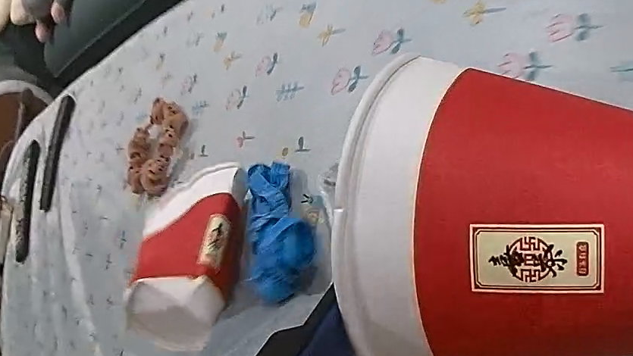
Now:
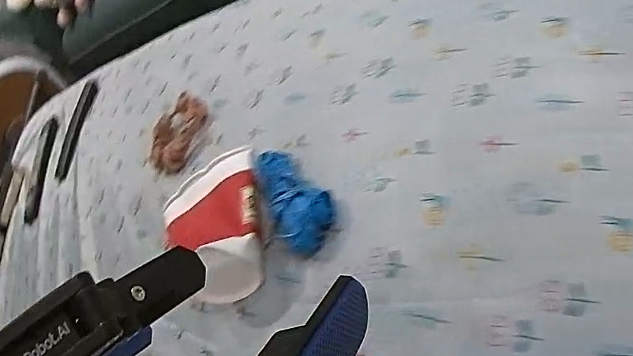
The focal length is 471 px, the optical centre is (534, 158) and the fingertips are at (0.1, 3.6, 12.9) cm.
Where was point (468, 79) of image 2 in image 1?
[516, 47]
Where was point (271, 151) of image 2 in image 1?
[261, 162]
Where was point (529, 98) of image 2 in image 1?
[602, 66]
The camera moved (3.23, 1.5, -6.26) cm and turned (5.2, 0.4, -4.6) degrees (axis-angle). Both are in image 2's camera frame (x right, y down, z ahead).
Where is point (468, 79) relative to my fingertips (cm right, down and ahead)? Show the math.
Match in image 1: (516, 47)
Lens distortion: small
Without the rotation = (516, 47) rotated by (-5.2, -0.4, 4.6) degrees = (520, 90)
Parallax in x = 520 − 468 = 52 px
Pixels from centre = 520 − 534 = -14 px
Depth = (focal length × move right − pixels from centre × move ahead) ÷ parallax = (471 × 3.23 − (-14) × (-6.26)) ÷ 52 = (1521.33 − 87.64) ÷ 52 = 1433.69 ÷ 52 = 27.6 cm
Right of the camera = (x − centre x) × depth ÷ focal length = (468 − 534) × 27.6 ÷ 471 = -3.9 cm
Down from the camera = (y − centre y) × depth ÷ focal length = (79 − 158) × 27.6 ÷ 471 = -4.6 cm
Offset = (right, down, depth) − fingertips = (-3.9, -4.6, 27.6) − (0.1, 3.6, 12.9) = (-4.0, -8.2, 14.7) cm
Between the fingers? no
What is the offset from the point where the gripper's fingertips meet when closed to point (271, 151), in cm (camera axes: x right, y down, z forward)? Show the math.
Match in image 1: (261, 162)
Lens distortion: noticeable, but triangulation still works here
Without the rotation = (261, 162) rotated by (-5.2, -0.4, 4.6) degrees = (255, 183)
Parallax in y = 183 − 151 = 32 px
Pixels from centre = 183 − 158 = 25 px
Depth = (focal length × move down − pixels from centre × move ahead) ÷ parallax = (471 × 1.5 − 25 × (-6.26)) ÷ 32 = (706.5 − (-156.5)) ÷ 32 = 863 ÷ 32 = 27.0 cm
Right of the camera ≈ -16.9 cm
Down from the camera ≈ -0.5 cm
Offset = (right, down, depth) − fingertips = (-16.9, -0.5, 27.0) − (0.1, 3.6, 12.9) = (-17.0, -4.1, 14.1) cm
Between the fingers? no
